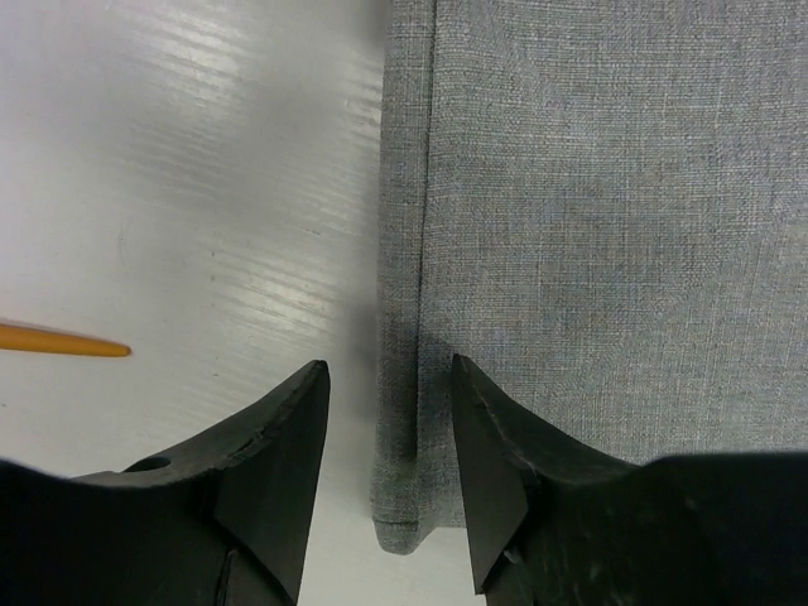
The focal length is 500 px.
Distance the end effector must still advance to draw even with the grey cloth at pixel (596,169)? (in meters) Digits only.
0.048
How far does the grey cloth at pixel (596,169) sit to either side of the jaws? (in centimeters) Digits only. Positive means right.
6.3
